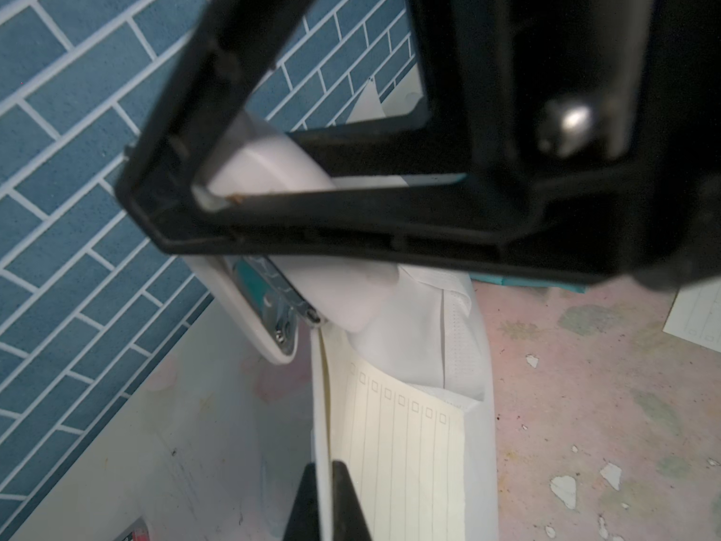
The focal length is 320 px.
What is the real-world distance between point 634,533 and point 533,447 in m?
0.07

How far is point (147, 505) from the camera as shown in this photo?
1.055ft

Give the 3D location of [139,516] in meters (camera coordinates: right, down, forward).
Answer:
(-0.248, 0.258, 0.317)

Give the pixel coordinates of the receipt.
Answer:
(402,463)

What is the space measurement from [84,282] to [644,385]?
0.57 meters

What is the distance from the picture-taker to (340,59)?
0.55 meters

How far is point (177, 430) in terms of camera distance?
1.203ft

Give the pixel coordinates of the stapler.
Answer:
(343, 287)

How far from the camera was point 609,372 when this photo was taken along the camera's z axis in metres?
0.30

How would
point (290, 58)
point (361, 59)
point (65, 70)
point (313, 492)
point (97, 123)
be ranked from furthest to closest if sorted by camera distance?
point (361, 59) → point (290, 58) → point (97, 123) → point (65, 70) → point (313, 492)

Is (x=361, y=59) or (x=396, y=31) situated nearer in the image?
(x=361, y=59)

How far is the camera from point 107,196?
0.33 meters

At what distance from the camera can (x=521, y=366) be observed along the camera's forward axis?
32.1 cm

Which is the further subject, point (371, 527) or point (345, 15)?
point (345, 15)

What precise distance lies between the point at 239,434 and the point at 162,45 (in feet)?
1.35

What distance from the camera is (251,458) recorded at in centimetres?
32.6

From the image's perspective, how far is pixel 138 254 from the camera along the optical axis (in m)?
0.38

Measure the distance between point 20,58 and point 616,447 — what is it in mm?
580

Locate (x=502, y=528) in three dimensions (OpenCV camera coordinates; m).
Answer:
(0.111, 0.191, 0.256)
